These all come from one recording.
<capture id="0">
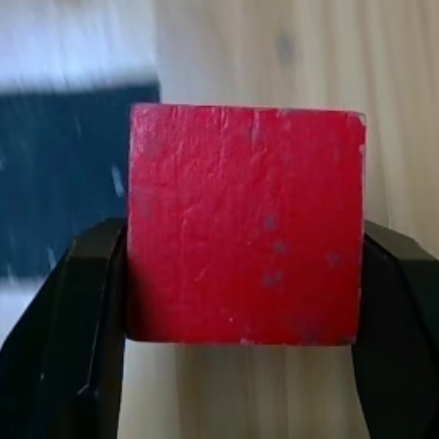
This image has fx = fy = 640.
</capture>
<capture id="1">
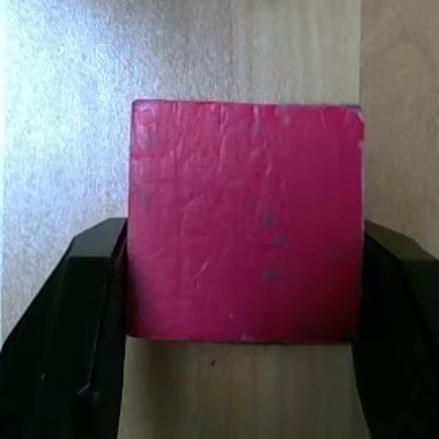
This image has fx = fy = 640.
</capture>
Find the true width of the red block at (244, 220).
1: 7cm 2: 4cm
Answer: 2
